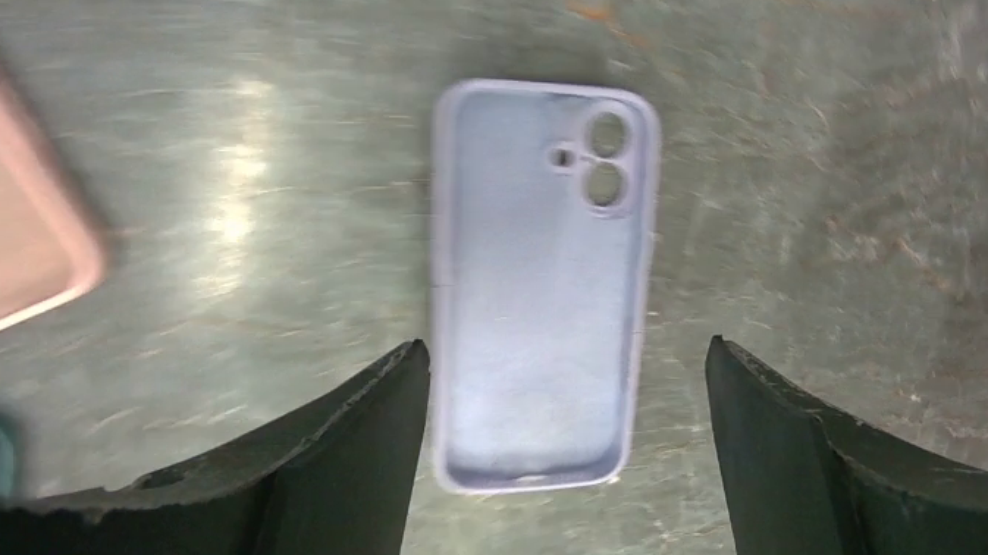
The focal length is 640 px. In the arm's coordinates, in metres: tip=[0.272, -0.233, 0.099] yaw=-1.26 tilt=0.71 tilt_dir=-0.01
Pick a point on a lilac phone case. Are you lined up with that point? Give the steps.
Lilac phone case: at (543, 285)
Spot straight below the gripper: (506, 278)
Offset right in the image ~ 0.015 m
Offset up in the image ~ -0.004 m
Image right, in the arm's axes = (cos(yaw), sin(yaw)) = (cos(-1.26), sin(-1.26)) = (0.306, -0.952)
Image up, in the arm's axes = (-sin(yaw), cos(yaw)) = (0.952, 0.306)
Move = offset right * image right + offset up * image up = 0.015 * (0.306, -0.952) + (-0.004) * (0.952, 0.306) = (0.001, -0.016) m
New position = tip + move = (0.272, -0.233) + (0.001, -0.016) = (0.273, -0.249) m
Length of the move = sqrt(0.001**2 + (-0.016)**2) = 0.016 m
Lined up (within 0.02 m)? 0.016 < 0.02, so yes
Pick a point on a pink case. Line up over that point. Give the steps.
Pink case: at (8, 219)
Spot straight below the gripper: (506, 278)
Offset right in the image ~ -0.152 m
Offset up in the image ~ 0.028 m
Image right, in the arm's axes = (cos(yaw), sin(yaw)) = (cos(-1.26), sin(-1.26)) = (0.306, -0.952)
Image up, in the arm's axes = (-sin(yaw), cos(yaw)) = (0.952, 0.306)
Move = offset right * image right + offset up * image up = -0.152 * (0.306, -0.952) + 0.028 * (0.952, 0.306) = (-0.020, 0.153) m
New position = tip + move = (0.272, -0.233) + (-0.020, 0.153) = (0.252, -0.080) m
Length of the move = sqrt((-0.020)**2 + 0.153**2) = 0.154 m
Lined up already (within 0.02 m)? 0.154 >= 0.02, so no
